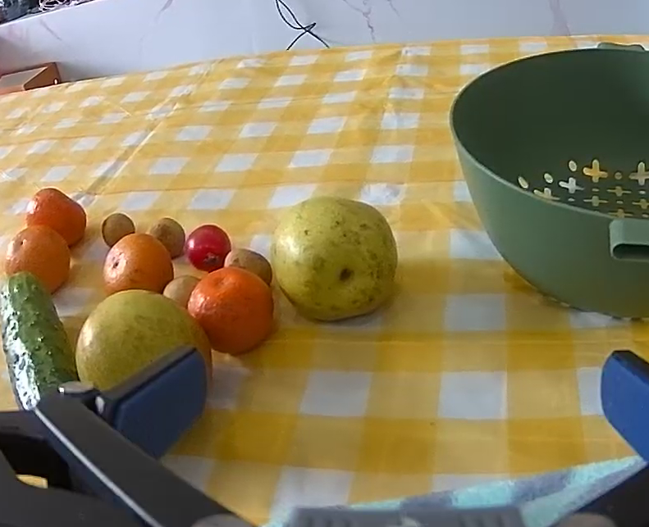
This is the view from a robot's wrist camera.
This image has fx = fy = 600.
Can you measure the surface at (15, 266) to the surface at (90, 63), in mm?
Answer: 1927 millimeters.
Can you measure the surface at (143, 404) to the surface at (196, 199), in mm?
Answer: 358 millimeters.
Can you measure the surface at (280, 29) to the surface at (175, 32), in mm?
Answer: 366 millimeters.
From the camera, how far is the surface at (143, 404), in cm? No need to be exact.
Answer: 10 centimeters.
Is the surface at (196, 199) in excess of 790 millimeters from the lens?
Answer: No.
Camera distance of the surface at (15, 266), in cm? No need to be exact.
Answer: 37 centimeters.
